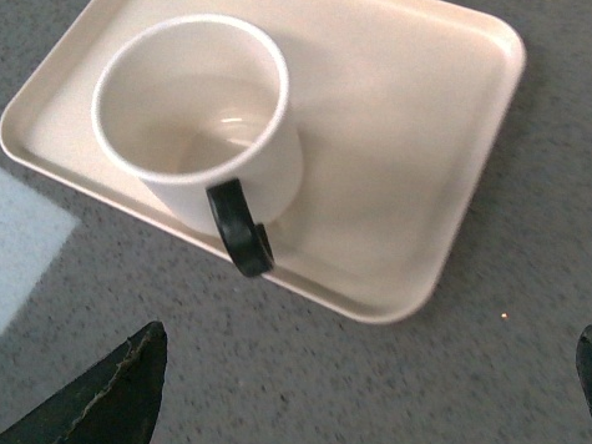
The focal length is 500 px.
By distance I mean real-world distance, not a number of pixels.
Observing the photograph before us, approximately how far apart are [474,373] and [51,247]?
260 millimetres

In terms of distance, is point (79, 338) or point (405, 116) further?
point (405, 116)

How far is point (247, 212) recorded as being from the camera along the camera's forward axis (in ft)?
0.751

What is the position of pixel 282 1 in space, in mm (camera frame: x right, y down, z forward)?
(-10, -161, 366)

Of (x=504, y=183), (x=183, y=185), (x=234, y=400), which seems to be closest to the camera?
(x=183, y=185)

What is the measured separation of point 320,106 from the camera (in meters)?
0.327

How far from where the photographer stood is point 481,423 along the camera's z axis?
0.794 ft

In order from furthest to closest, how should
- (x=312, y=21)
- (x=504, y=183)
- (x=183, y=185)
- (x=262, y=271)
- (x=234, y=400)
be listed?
(x=312, y=21), (x=504, y=183), (x=234, y=400), (x=262, y=271), (x=183, y=185)

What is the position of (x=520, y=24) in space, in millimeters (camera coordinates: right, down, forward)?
(156, -137, 333)

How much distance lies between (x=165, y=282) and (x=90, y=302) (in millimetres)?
45

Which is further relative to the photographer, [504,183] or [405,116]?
[405,116]

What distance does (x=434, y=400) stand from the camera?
9.82 inches

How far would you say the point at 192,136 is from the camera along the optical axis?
324mm

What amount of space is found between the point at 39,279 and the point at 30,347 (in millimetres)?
40

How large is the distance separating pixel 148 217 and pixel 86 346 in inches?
3.20

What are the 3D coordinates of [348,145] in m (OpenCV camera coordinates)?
(0.033, -0.048, 0.313)

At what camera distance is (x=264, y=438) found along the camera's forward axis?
0.838ft

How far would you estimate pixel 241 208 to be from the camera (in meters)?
0.227

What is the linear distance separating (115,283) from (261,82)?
0.146 meters

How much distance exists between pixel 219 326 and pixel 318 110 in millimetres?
150

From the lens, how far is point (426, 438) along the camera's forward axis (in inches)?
9.58

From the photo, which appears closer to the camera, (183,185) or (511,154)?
(183,185)

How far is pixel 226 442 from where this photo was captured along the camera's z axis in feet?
0.844
